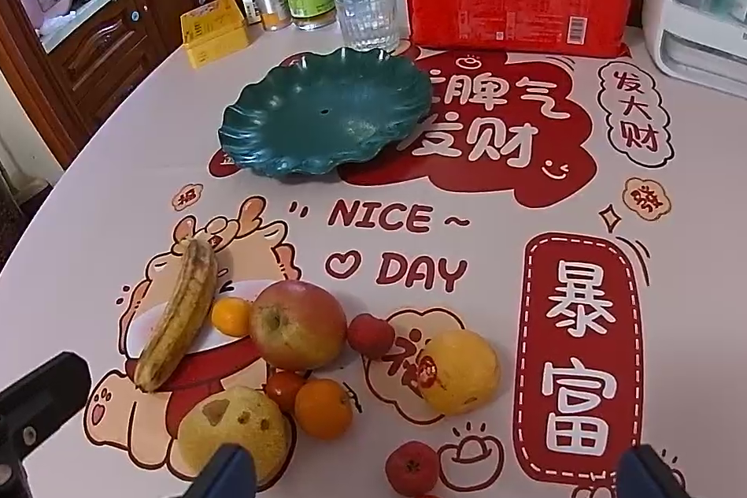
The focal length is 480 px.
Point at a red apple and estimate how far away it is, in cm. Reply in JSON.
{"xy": [296, 317], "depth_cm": 30.7}
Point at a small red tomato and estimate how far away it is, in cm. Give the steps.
Location: (414, 462)
Endpoints: (388, 481), (438, 457)
Span in the image = sqrt((438 - 388)^2 + (481 - 457)^2) = 55 px
Actual span ≈ 3.4 cm
Depth = focal length * actual span / span in the image = 480 * 3.4 / 55 = 29.7 cm
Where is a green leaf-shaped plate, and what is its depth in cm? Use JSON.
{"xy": [317, 114], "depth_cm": 50.2}
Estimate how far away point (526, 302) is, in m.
0.371
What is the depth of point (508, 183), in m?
0.438
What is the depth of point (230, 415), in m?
0.274
